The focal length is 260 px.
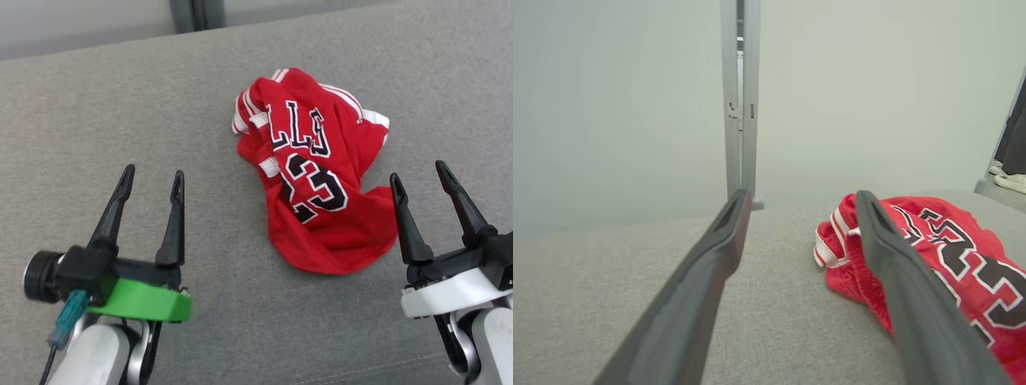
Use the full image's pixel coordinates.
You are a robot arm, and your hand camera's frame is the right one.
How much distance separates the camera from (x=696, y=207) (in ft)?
2.368

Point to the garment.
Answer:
(958,267)

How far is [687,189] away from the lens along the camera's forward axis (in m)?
0.691

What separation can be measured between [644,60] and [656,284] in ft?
1.537

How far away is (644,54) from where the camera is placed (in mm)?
539

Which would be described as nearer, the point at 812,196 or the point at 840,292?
the point at 840,292

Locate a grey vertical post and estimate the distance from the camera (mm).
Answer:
(739, 96), 628 mm

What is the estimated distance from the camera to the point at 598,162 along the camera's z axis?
610 mm

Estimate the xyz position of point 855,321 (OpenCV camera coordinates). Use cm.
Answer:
(8.2, 12.3, 24.7)

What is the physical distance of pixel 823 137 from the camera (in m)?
0.724

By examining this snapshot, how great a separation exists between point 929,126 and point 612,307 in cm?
92.9

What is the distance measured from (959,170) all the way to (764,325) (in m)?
1.028

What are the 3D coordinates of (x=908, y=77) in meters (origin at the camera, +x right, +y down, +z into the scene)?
(0.400, -0.334, 0.710)

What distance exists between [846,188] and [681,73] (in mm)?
561

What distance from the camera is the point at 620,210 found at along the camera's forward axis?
2.203ft

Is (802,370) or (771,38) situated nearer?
(802,370)

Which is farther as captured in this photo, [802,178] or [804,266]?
[802,178]

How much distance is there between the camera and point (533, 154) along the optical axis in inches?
22.42

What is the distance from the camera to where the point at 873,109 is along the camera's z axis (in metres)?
0.727
